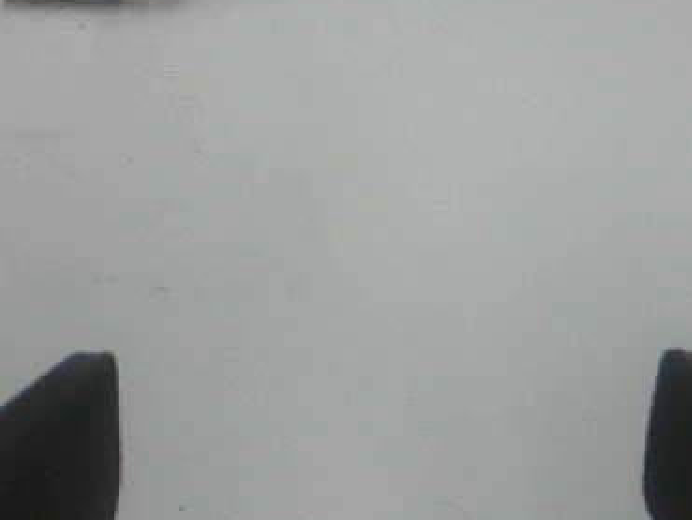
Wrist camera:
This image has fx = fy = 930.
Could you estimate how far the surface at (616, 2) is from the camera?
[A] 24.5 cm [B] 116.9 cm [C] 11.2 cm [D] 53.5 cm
[D] 53.5 cm
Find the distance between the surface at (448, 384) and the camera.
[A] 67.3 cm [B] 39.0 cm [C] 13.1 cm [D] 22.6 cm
[B] 39.0 cm
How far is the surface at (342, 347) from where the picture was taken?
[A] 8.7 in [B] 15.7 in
[B] 15.7 in
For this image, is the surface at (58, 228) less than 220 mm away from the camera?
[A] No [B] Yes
[A] No
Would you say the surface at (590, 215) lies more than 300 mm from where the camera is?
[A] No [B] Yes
[B] Yes
